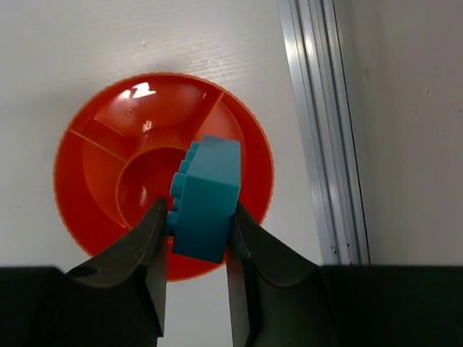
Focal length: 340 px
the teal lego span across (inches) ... 1.0
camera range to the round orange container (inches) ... 11.4
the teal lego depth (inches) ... 4.9
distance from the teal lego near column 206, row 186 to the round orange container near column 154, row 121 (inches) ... 7.0
